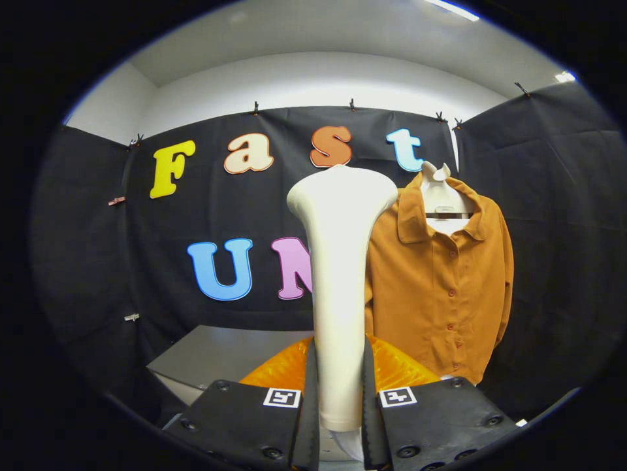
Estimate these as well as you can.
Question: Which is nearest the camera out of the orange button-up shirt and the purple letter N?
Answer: The orange button-up shirt.

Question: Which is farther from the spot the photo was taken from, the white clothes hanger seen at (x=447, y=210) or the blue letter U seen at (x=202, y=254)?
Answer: The blue letter U.

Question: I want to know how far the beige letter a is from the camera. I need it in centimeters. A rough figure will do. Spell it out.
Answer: Eighty-five centimetres.

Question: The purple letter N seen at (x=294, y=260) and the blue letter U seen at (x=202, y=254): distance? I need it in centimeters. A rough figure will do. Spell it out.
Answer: Forty-four centimetres.

